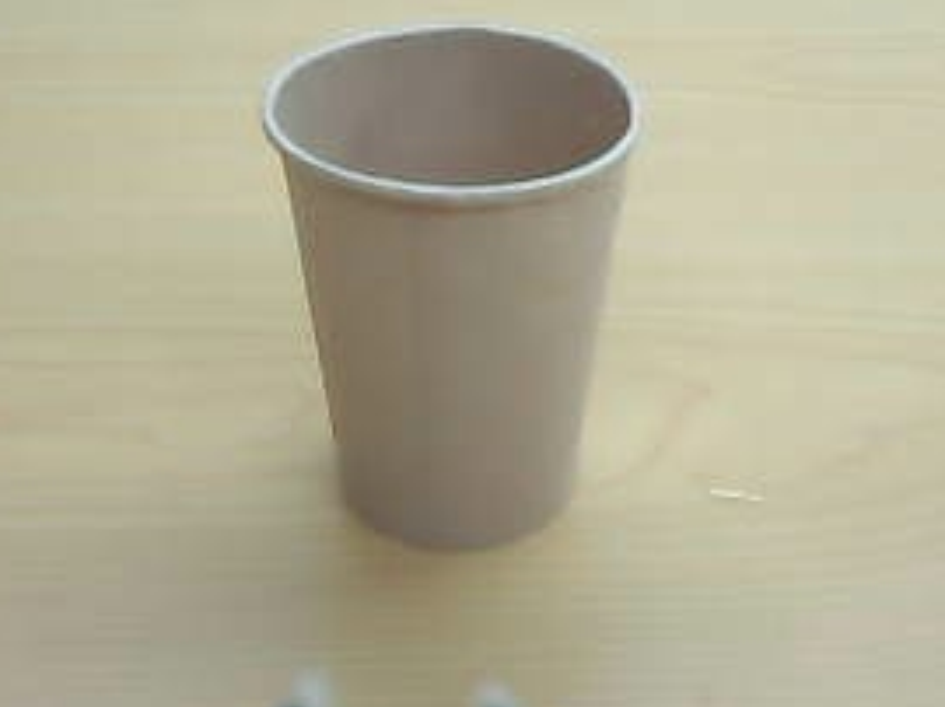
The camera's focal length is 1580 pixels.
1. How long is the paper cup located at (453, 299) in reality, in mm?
109
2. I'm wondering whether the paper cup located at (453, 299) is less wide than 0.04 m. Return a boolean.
false
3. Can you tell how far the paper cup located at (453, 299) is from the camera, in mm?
297
